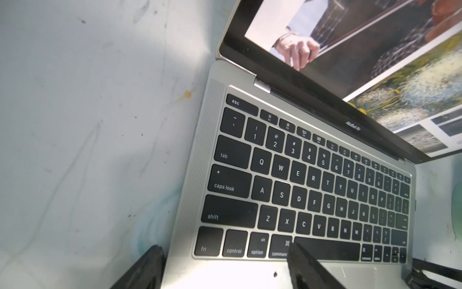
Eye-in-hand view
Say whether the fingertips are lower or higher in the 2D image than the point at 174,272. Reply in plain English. In the 2D image, the fingertips appear higher than the point at 174,272.
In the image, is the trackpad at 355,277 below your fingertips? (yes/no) Yes.
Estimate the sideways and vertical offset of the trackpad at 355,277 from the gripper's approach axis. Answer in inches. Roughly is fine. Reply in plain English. The sideways and vertical offset from the gripper's axis to the trackpad at 355,277 is 5 inches to the right and 3 inches down.
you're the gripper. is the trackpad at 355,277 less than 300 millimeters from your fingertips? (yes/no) Yes
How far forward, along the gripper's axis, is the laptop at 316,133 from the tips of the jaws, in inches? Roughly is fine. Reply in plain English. Counting only the direction the gripper points, the laptop at 316,133 is ahead of the jaw tips by 3 inches.
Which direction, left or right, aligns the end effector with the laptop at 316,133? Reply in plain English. The side of the gripper that the laptop at 316,133 is on is the right.
